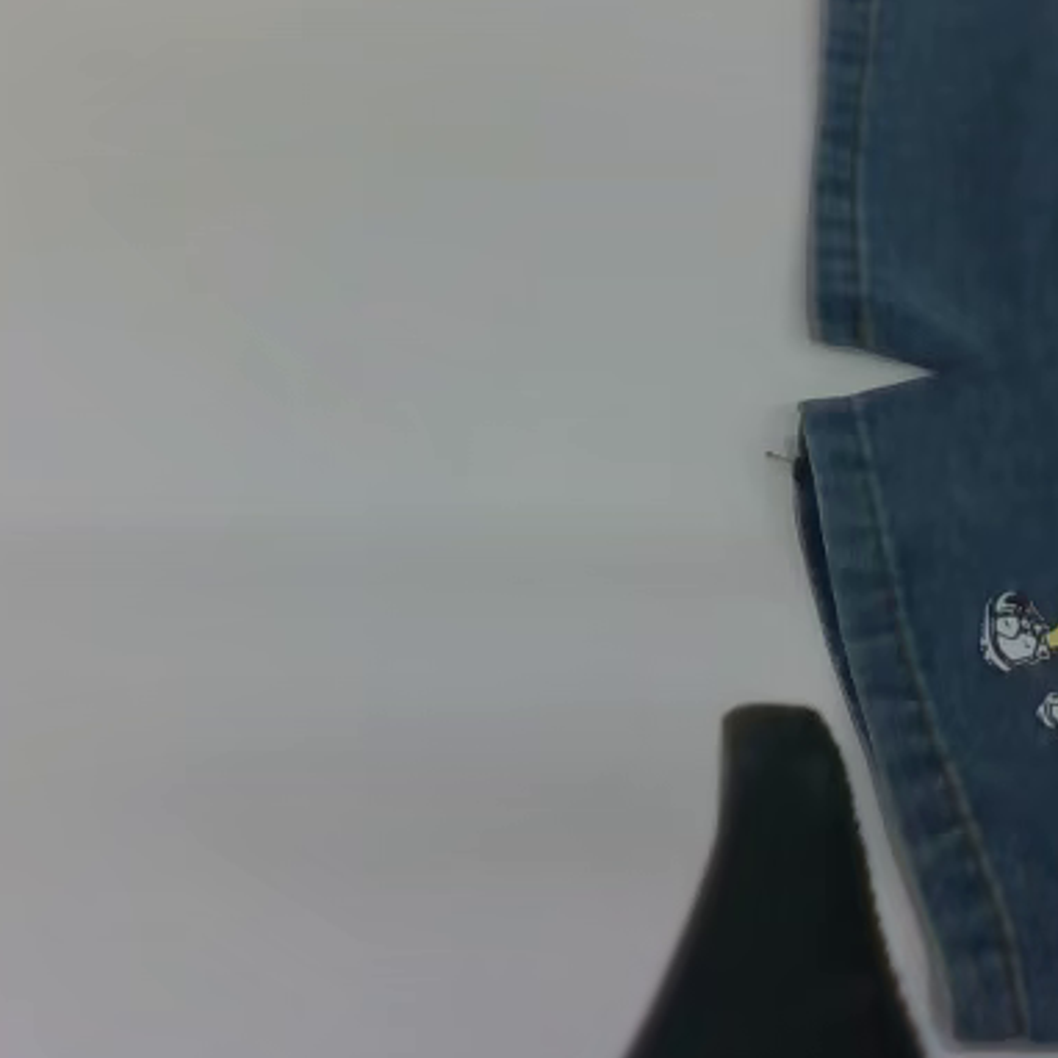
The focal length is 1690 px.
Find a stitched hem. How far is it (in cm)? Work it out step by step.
Position in the image: (857, 566)
Edges: (813, 407), (994, 1040)
Size in pixels = sqrt((994 - 813)^2 + (1040 - 407)^2) = 658 px
Physical size: about 19.2 cm
Depth = focal length * physical size / size in pixels = 1690 * 19.2 / 658 = 49.3 cm
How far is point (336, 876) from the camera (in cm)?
44.6
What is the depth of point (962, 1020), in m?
0.413
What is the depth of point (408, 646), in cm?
48.5
